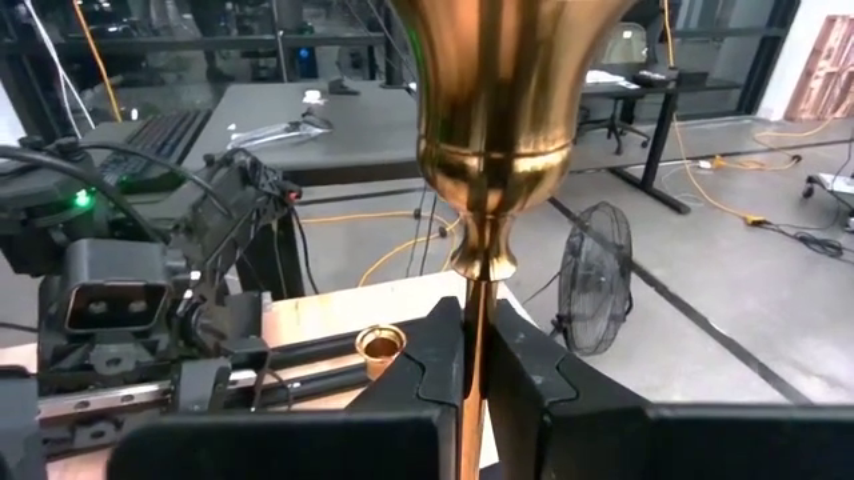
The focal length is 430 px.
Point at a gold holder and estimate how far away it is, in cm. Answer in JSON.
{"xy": [380, 340], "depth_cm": 29.8}
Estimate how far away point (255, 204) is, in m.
0.532
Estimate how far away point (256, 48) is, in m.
3.427
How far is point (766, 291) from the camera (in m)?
2.087
